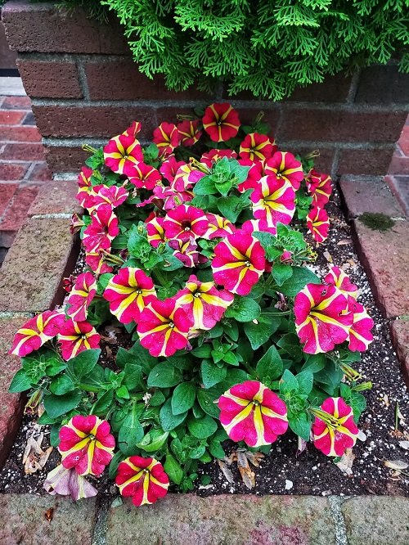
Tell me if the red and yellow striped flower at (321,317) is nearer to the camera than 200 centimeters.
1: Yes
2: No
1
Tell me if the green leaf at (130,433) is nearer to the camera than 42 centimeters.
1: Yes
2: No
2
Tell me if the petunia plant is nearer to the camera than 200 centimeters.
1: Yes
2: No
1
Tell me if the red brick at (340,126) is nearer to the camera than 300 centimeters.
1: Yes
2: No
1
